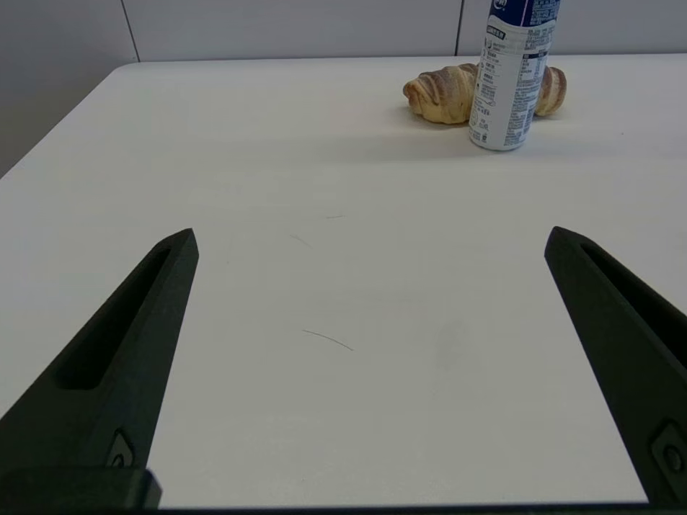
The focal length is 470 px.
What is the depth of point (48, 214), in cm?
34.1
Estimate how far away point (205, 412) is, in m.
0.216
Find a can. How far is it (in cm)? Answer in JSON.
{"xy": [507, 119], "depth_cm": 37.4}
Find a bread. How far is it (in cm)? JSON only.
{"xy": [440, 91], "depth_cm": 41.1}
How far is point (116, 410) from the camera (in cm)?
7.0
